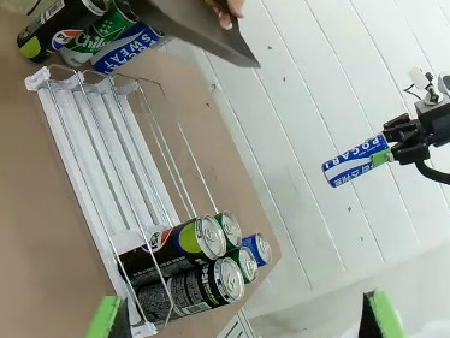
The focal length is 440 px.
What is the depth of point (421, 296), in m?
1.71
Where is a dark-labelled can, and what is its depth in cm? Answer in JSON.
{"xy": [212, 286], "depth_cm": 49.0}
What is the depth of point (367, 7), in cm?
175.4
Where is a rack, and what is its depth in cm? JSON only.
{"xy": [131, 190], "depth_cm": 66.3}
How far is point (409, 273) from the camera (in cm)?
173.6
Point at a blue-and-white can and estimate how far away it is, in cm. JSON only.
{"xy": [356, 161], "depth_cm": 75.5}
